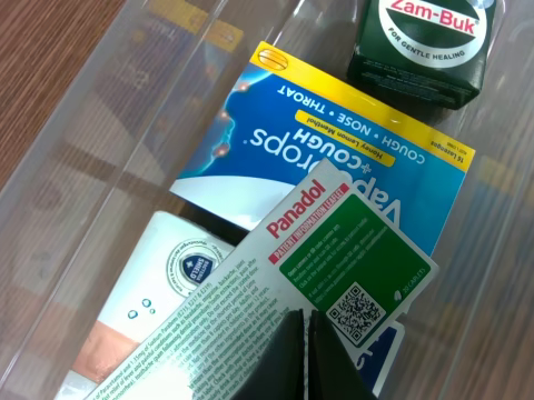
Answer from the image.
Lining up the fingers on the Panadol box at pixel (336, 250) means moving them 0.9 cm to the right and 0.9 cm up.
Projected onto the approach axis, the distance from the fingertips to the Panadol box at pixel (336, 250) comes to 2.3 cm.
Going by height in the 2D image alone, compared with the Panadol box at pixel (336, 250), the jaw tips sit lower.
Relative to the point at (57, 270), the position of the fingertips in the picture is lower.
